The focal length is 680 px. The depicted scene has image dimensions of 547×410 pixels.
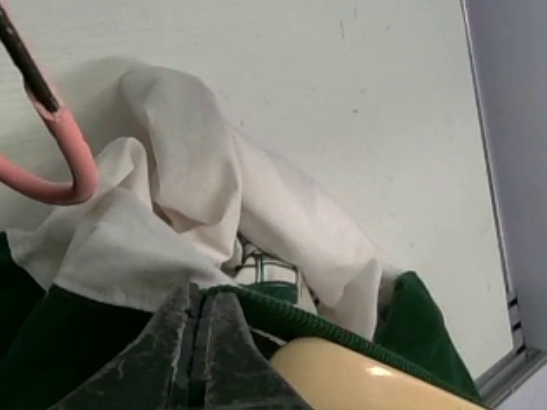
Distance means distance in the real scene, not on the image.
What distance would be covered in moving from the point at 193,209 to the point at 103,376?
0.908 ft

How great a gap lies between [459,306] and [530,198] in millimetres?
177

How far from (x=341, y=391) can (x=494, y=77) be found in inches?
27.07

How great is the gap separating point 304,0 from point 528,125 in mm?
344

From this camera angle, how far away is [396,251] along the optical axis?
0.626m

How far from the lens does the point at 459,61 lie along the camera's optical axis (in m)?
0.702

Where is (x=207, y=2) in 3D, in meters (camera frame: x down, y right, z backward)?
(-0.142, -0.047, -0.481)

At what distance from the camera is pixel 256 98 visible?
510mm

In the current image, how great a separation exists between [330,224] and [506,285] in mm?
435

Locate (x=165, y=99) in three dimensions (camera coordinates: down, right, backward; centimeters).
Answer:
(-5.9, -6.1, -38.5)

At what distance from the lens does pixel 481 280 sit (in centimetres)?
72.7

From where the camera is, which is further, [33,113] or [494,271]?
[494,271]

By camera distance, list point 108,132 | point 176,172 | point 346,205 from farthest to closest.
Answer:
point 346,205
point 108,132
point 176,172

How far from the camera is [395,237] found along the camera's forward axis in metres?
0.625

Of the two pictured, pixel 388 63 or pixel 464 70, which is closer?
pixel 388 63

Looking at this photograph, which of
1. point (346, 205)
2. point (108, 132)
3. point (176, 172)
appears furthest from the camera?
point (346, 205)

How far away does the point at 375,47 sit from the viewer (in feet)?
2.000

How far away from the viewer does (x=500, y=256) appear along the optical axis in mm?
760

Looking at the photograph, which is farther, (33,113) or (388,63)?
(388,63)

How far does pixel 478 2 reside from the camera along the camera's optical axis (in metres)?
0.765

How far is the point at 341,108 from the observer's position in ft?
1.893

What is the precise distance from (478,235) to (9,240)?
20.10 inches

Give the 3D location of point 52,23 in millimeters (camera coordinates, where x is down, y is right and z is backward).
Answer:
(-108, -131, -400)
